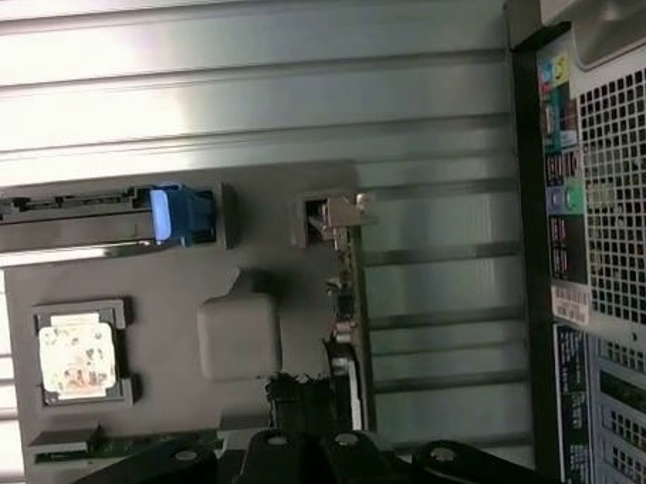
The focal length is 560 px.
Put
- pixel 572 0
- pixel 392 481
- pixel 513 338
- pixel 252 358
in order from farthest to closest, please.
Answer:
pixel 513 338 → pixel 572 0 → pixel 252 358 → pixel 392 481

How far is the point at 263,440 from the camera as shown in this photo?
109 millimetres

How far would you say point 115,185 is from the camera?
0.330 m

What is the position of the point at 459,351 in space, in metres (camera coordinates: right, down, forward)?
(0.083, 0.067, 0.354)

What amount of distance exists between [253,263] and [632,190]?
19.7 cm

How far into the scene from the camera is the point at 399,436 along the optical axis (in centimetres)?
35.3

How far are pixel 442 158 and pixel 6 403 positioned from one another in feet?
1.017

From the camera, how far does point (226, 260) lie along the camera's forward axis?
33.4 centimetres

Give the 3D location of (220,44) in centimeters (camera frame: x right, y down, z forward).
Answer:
(-6.2, -12.0, 33.3)

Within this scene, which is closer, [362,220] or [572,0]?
[362,220]

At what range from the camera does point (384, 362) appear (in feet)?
1.152

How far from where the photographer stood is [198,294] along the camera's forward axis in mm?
333

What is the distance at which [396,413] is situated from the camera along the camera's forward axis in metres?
0.353

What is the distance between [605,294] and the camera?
0.286 m

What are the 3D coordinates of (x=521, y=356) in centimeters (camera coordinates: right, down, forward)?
(12.1, 7.1, 35.7)

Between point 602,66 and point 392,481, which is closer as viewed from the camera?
point 392,481

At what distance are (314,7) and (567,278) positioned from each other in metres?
0.214

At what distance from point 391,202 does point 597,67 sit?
0.419ft

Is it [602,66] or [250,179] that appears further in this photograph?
[250,179]

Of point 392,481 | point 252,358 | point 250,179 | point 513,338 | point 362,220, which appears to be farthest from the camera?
point 513,338

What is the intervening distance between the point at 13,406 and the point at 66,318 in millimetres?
76

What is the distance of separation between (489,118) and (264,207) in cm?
14.7

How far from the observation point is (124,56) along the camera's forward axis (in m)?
0.329
